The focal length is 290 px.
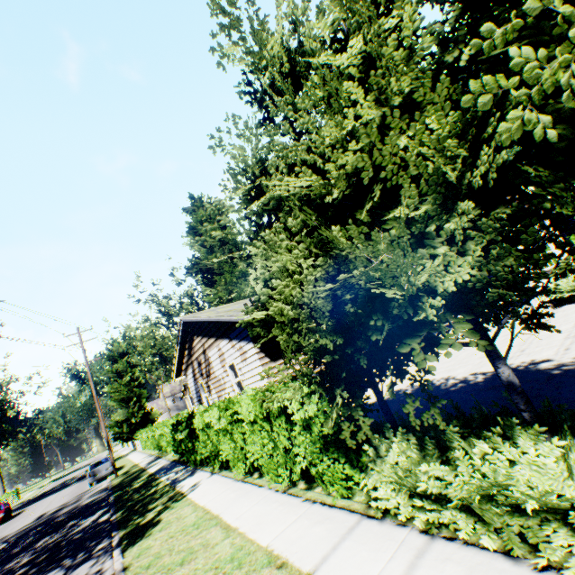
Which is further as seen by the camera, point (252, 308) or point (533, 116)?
point (252, 308)

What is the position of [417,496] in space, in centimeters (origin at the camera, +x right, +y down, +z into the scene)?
(179, 287, 397)

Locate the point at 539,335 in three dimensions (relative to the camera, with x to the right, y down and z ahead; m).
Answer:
(8.39, 1.61, 9.62)

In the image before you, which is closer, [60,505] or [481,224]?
[481,224]

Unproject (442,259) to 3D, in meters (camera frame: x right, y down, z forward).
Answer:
(1.51, -0.27, 2.80)

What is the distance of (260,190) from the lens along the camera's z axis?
5.18m

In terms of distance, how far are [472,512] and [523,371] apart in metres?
5.58

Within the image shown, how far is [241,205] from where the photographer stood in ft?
17.0

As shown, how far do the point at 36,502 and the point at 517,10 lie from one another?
4703 centimetres

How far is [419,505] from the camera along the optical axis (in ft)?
12.6

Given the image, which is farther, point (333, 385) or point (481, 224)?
point (333, 385)

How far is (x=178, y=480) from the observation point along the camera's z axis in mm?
11721

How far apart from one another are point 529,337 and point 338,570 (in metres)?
10.1

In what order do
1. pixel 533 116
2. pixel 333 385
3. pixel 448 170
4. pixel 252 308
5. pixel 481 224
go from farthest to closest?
pixel 252 308 > pixel 333 385 > pixel 448 170 > pixel 481 224 > pixel 533 116

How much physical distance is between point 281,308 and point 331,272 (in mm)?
748

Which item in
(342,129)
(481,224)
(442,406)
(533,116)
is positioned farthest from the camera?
(442,406)

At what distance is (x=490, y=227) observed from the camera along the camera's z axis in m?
2.18

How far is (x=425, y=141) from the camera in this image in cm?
238

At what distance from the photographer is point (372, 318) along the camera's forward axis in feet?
10.7

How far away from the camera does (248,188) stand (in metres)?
5.16

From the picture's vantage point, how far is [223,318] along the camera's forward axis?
10.5 meters

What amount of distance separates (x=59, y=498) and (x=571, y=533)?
1383 inches

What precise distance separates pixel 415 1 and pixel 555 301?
582 inches
